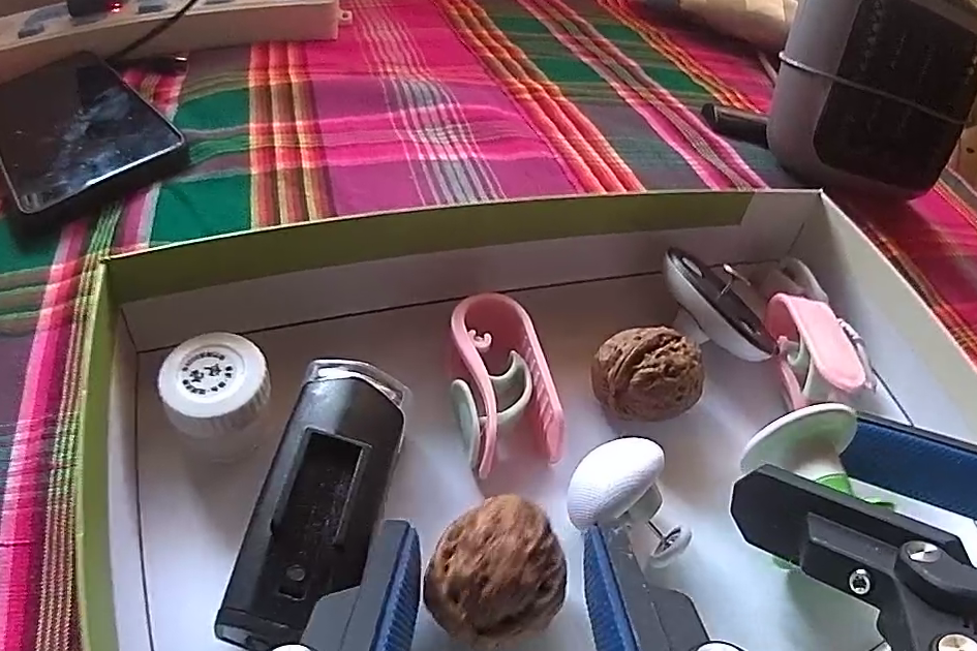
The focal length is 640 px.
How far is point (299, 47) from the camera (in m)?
0.31
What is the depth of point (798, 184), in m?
0.29
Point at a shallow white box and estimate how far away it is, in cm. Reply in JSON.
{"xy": [458, 235], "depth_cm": 17.3}
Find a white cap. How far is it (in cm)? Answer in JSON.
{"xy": [213, 384], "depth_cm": 13.5}
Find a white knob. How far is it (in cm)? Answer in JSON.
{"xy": [615, 483], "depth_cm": 13.1}
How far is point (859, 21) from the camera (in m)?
0.22
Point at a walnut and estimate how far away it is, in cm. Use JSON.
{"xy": [496, 569], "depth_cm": 10.7}
